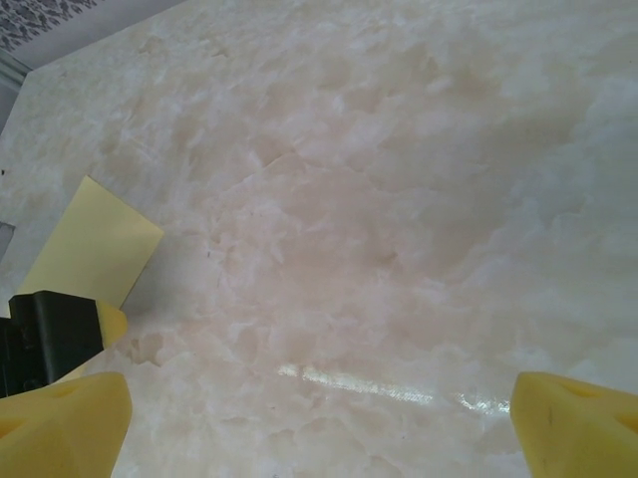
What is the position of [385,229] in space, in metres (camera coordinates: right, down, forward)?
(0.043, -0.009, 0.257)

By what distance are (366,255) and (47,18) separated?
0.674 meters

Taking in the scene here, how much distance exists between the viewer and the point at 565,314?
19.7 cm

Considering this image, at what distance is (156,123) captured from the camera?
0.421 metres

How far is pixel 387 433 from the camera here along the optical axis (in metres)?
0.216

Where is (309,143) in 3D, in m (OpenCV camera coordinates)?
(-0.008, -0.079, 0.312)

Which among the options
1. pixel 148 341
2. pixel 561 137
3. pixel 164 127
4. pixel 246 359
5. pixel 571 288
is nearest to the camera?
pixel 571 288

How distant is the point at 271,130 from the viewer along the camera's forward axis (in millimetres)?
336

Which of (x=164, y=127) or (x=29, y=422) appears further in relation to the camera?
(x=164, y=127)

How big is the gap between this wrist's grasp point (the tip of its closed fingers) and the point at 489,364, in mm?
145

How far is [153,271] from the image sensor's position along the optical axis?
0.346 metres

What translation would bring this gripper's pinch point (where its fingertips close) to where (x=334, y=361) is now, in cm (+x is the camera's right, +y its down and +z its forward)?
(0.9, 3.8, 15.0)

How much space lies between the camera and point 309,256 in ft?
0.910

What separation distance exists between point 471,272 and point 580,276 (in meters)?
0.053

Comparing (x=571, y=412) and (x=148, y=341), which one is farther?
(x=148, y=341)

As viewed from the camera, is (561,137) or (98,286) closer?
(561,137)

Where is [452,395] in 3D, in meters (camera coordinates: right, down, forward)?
(0.071, 0.081, 0.208)

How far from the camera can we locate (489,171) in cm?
23.9

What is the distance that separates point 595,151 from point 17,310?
34.5 centimetres

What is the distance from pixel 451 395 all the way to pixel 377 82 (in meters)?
0.227

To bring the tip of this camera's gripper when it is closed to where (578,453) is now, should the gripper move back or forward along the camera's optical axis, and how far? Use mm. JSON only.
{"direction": "back", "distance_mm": 23}

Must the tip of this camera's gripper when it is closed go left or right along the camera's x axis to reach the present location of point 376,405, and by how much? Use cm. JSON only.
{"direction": "right", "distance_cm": 3.2}

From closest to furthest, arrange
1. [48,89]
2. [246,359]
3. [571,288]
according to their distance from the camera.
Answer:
[571,288]
[246,359]
[48,89]

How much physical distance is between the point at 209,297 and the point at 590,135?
275mm

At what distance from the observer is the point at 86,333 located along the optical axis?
24.8 centimetres

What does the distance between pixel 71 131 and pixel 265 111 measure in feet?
1.048

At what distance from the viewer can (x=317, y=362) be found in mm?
248
